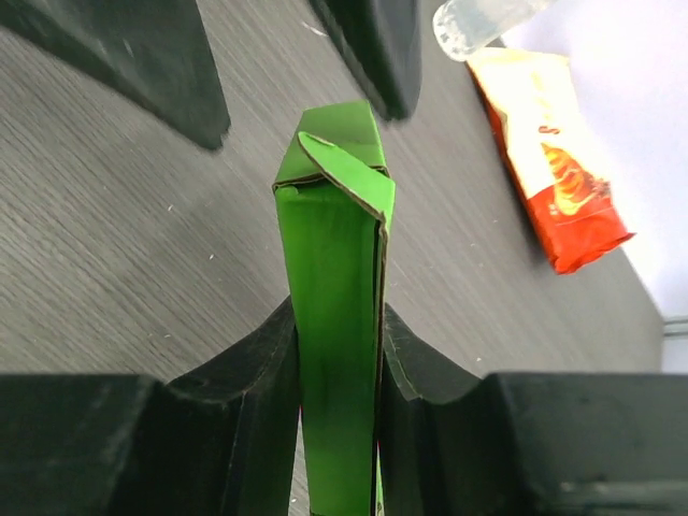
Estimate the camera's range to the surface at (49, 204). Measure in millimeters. The surface at (49, 204) sits about 194 millimeters away.
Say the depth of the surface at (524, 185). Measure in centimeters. Maybe 46.0 centimeters.
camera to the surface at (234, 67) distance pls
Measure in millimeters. Close to 279 millimeters.
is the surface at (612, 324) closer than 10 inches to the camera no
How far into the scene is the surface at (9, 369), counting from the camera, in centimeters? I'd say 17.2 centimeters.
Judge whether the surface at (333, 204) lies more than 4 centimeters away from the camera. yes
